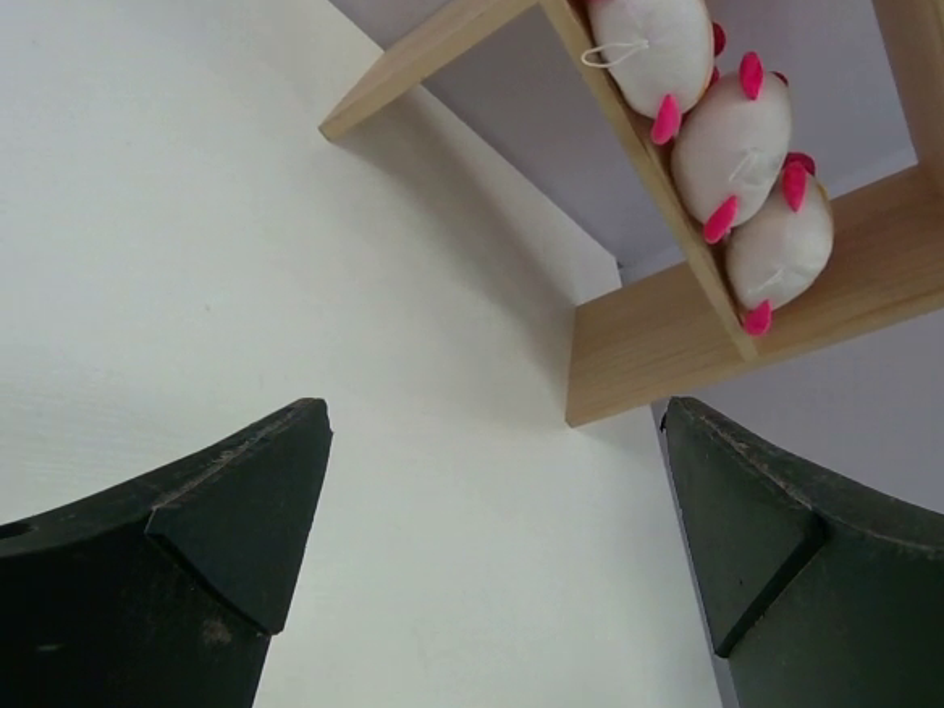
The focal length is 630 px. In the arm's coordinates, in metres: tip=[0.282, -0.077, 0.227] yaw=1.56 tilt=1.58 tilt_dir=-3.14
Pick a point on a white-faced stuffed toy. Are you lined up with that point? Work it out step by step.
White-faced stuffed toy: at (655, 34)
Going straight down, the gripper lands at: (49, 592)
Offset right in the image: about 0.103 m
Offset up in the image: about 0.332 m
Image right, in the arm's axes = (cos(yaw), sin(yaw)) = (cos(1.56), sin(1.56)) = (0.011, 1.000)
Image up, in the arm's axes = (-sin(yaw), cos(yaw)) = (-1.000, 0.011)
Move = offset right * image right + offset up * image up = 0.103 * (0.011, 1.000) + 0.332 * (-1.000, 0.011) = (-0.331, 0.107) m
Target = tip + move = (0.282, -0.077) + (-0.331, 0.107) = (-0.049, 0.030) m
Distance to move = sqrt((-0.331)^2 + 0.107^2) = 0.348 m
Lined up (within 0.02 m)? 0.348 >= 0.02, so no
